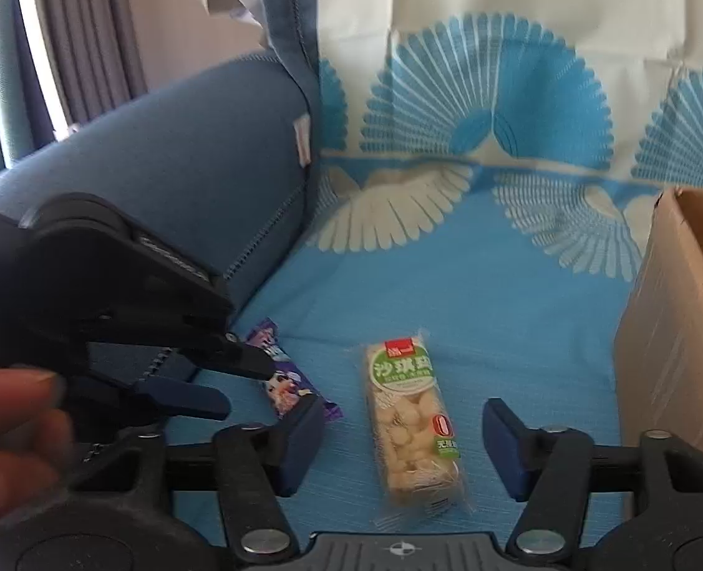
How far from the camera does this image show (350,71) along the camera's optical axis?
46.9cm

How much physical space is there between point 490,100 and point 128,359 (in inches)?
15.61

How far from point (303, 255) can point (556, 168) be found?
0.896 feet

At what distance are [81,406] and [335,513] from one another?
13.9 cm

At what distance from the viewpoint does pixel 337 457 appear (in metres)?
0.255

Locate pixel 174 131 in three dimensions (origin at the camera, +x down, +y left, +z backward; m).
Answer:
(-0.120, 0.141, -0.334)

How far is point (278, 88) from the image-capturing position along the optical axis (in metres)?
0.453

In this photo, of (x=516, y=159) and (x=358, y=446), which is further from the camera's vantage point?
(x=516, y=159)

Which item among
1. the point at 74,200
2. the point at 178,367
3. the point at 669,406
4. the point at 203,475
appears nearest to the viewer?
the point at 203,475

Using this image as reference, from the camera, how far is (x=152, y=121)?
33.1cm

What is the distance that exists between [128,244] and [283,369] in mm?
160

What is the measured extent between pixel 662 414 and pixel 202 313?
8.29 inches

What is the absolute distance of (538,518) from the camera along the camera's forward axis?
0.059 meters

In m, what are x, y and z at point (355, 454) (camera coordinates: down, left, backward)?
(0.097, -0.001, -0.256)

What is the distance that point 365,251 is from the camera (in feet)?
1.383

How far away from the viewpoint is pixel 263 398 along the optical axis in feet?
0.980

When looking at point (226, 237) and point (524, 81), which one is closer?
point (226, 237)

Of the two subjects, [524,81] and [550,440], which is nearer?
[550,440]

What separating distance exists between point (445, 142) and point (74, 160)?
34.2cm

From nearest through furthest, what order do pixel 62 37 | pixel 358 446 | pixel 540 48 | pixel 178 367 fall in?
pixel 358 446 < pixel 178 367 < pixel 540 48 < pixel 62 37

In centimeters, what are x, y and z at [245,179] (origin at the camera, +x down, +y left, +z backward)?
(-9.1, 9.2, -38.6)

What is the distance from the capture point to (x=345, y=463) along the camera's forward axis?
25.1cm

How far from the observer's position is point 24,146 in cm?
58.3
